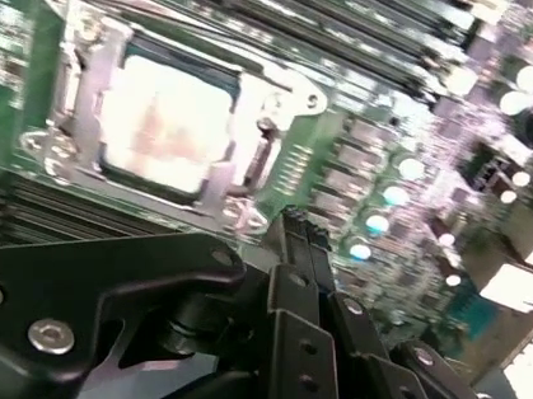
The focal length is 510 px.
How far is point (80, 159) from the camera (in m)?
0.194
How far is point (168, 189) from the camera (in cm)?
20.2
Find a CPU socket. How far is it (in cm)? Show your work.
Location: (171, 117)
Edge pixels: (119, 197), (195, 19)
Size in pixels = √((195 − 119)² + (197 − 19)²) = 194 px
Real size ≈ 7.5 cm
Depth = focal length × real size / size in pixels = 510 × 7.5 / 194 = 19.7 cm
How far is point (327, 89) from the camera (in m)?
0.183
